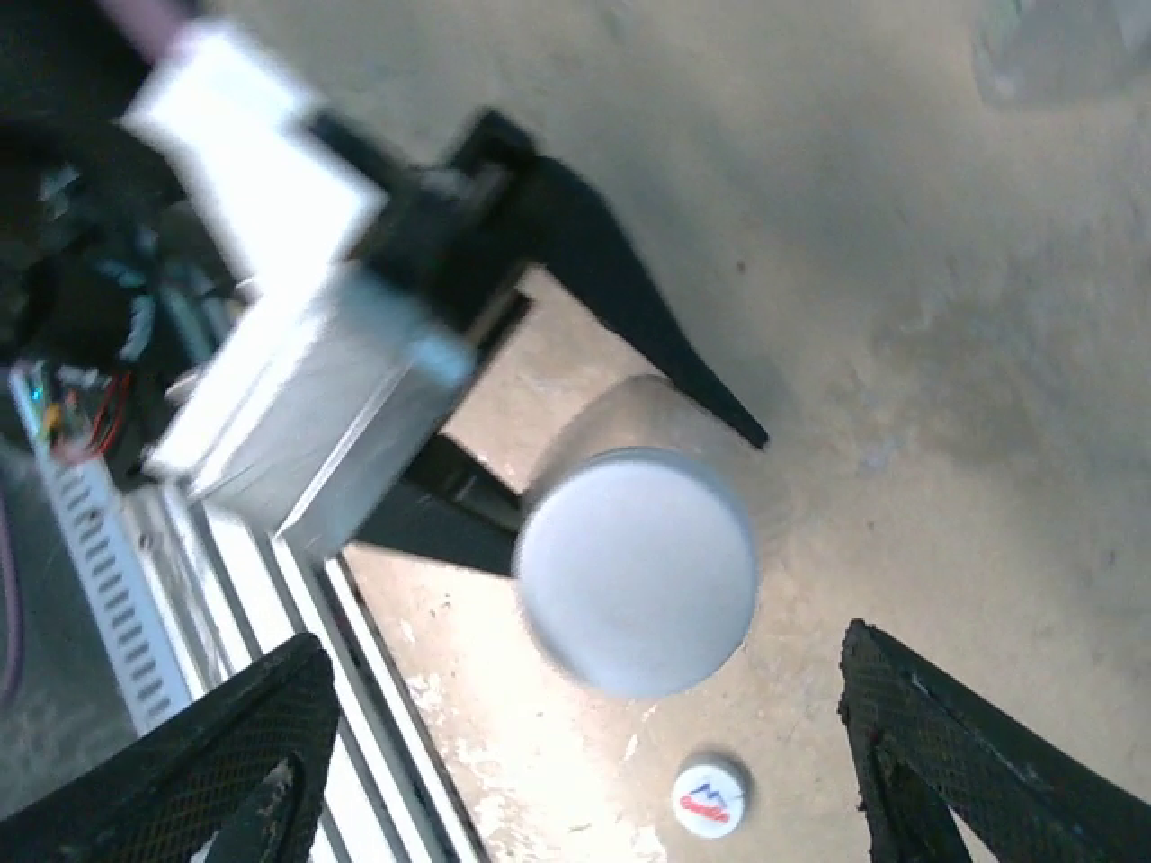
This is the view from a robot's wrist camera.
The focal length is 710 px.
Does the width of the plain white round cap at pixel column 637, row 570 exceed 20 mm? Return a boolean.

true

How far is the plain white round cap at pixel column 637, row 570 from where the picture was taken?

Roughly 111 mm.

